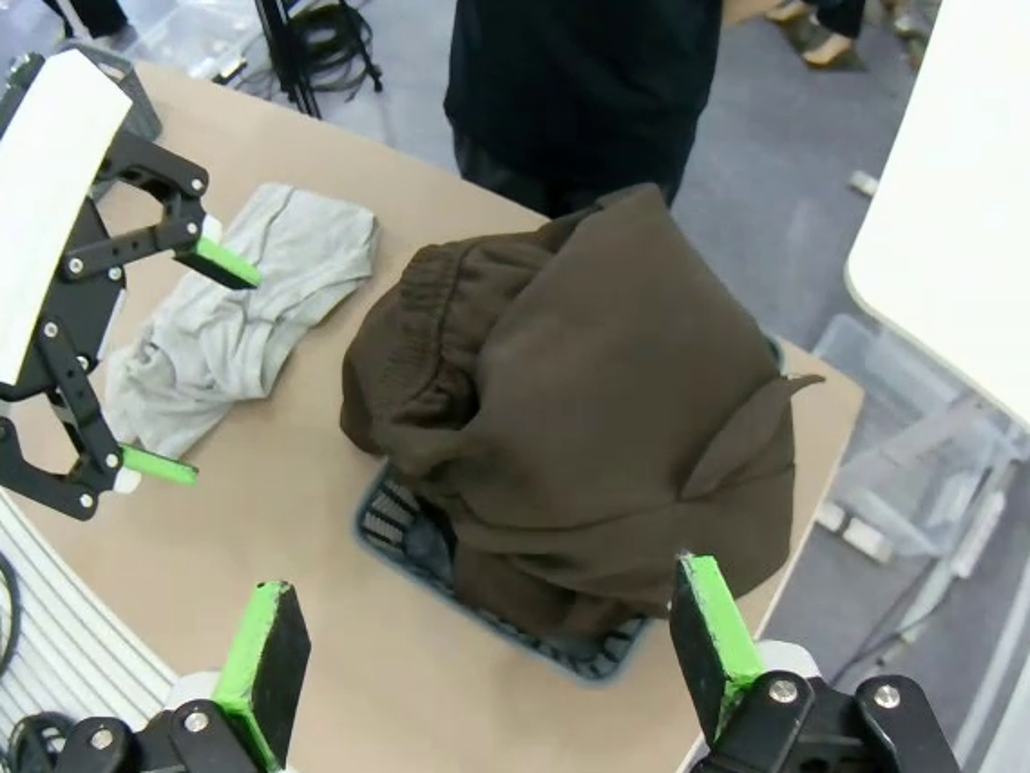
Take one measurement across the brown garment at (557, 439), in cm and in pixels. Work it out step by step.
Physical span ≈ 23.2 cm
Edge pixels: (450, 513), (745, 310)
Span in pixels = √((745 - 450)² + (513 - 310)²) = 358 px
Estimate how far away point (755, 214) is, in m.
1.716
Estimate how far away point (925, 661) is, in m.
1.318
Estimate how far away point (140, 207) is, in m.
0.722
